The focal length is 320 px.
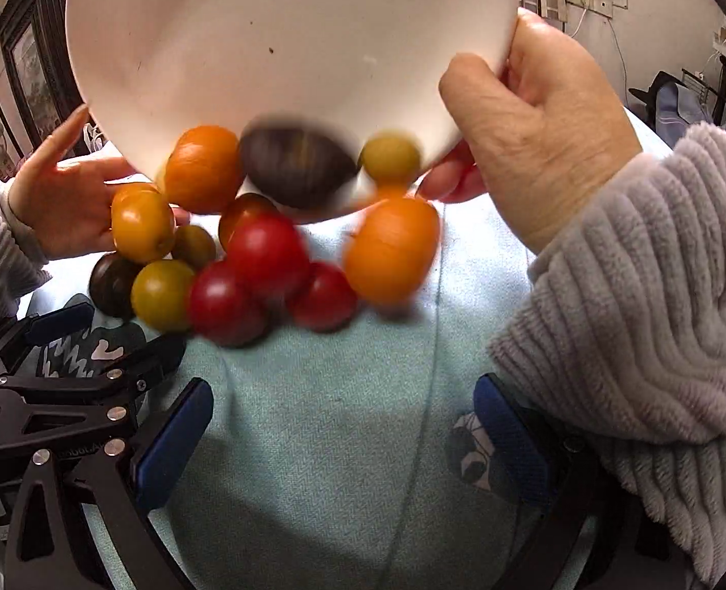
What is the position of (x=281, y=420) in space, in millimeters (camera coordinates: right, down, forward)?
(-30, 47, 109)

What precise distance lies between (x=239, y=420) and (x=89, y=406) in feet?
0.20

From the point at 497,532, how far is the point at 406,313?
94 millimetres

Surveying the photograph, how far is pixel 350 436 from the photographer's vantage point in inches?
4.04

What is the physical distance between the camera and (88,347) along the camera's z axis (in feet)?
0.45

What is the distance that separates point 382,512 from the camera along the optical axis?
85mm

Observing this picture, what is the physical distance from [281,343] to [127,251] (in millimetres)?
95

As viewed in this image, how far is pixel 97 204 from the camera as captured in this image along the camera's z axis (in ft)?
0.48

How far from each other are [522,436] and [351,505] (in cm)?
5.8

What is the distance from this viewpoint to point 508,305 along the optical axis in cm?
12.6

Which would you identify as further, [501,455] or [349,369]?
[349,369]

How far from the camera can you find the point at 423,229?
0.10m

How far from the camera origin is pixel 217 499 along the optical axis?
9.0cm

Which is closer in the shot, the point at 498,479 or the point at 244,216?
the point at 498,479

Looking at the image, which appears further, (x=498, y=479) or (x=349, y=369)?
(x=349, y=369)

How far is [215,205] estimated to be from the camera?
12.3 centimetres

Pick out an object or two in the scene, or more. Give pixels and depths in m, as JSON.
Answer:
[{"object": "tablecloth", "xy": [329, 441], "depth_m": 0.102}]

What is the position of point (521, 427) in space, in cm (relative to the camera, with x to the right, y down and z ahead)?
(4.5, 3.7, 7.4)
